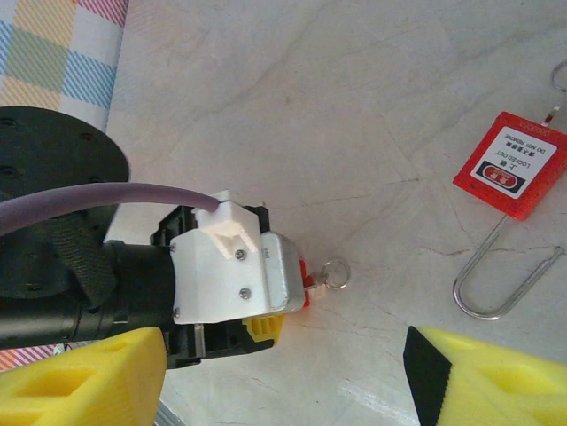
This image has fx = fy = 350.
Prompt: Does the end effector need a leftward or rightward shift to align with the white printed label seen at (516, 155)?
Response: Right

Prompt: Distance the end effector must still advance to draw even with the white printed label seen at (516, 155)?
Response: 10.4 cm

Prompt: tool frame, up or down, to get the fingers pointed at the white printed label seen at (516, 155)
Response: Up

